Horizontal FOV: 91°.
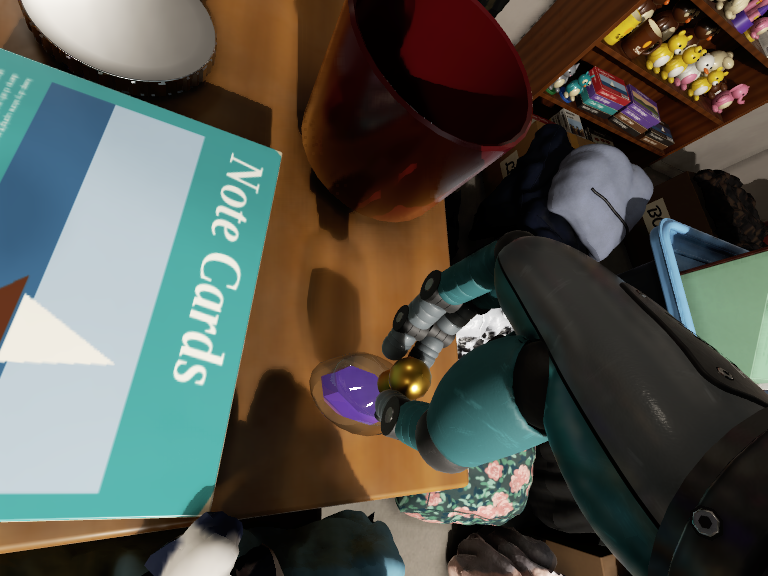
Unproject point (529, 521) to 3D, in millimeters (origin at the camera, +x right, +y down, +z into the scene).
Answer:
(466, 747, 1207)

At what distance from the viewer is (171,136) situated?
0.227m

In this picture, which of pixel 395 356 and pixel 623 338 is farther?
pixel 395 356

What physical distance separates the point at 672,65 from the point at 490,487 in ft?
5.124

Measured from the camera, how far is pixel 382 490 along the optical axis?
27.5 centimetres

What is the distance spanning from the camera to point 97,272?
190 millimetres

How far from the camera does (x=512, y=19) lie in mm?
1472

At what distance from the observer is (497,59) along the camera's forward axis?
0.296 m

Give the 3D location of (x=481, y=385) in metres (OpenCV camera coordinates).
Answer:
(0.025, 0.025, 0.098)

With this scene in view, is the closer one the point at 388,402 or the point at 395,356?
the point at 388,402

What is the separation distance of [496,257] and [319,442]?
19.3 cm

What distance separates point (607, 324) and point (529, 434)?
0.033m

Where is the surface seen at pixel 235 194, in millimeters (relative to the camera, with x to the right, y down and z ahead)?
(-93, -58, 235)

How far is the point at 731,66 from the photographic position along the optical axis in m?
1.503

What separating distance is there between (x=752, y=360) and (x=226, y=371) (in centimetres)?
106.4

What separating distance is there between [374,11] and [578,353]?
0.968 feet

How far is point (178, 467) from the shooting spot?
0.182 m

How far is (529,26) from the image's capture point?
4.925 ft

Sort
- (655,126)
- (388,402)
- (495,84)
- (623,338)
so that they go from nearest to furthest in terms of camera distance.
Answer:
1. (623,338)
2. (388,402)
3. (495,84)
4. (655,126)

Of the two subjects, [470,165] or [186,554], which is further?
[470,165]

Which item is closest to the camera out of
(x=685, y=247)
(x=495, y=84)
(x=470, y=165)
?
(x=470, y=165)

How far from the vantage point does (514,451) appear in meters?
0.102

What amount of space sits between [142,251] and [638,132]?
6.666 ft
